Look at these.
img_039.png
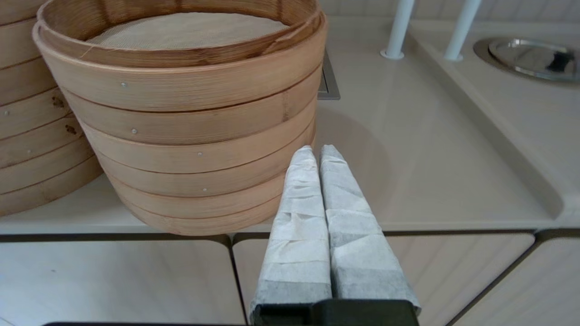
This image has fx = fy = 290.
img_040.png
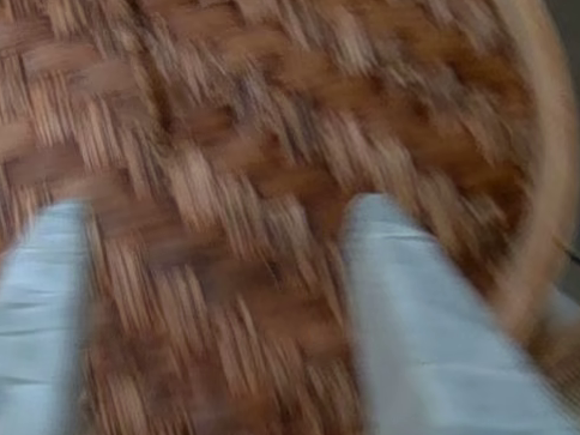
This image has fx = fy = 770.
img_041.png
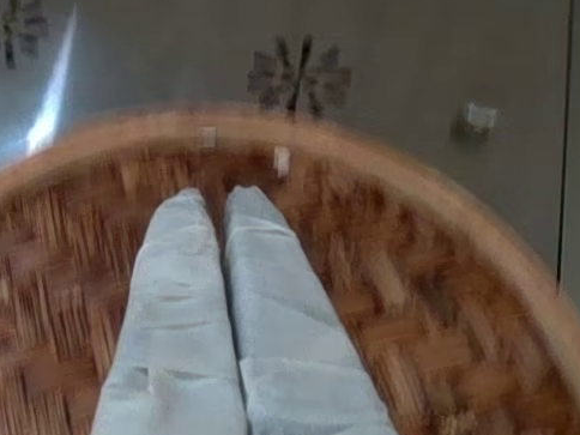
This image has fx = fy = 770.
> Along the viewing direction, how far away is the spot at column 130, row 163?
29.6 centimeters
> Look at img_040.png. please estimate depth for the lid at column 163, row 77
25.3 centimeters
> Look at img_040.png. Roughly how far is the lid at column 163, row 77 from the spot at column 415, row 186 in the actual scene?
8.7 centimeters
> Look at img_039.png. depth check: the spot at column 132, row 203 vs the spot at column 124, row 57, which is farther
the spot at column 132, row 203
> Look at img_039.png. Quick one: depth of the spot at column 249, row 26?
36.2 centimeters
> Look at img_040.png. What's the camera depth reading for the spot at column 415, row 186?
24.7 centimeters
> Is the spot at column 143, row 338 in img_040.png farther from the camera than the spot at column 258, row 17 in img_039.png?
no
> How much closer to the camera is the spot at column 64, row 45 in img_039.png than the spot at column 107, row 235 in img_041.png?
7.0 centimeters
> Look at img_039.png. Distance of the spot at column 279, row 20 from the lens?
36.9 centimeters
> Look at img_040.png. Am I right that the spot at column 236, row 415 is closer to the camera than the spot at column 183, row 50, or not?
yes
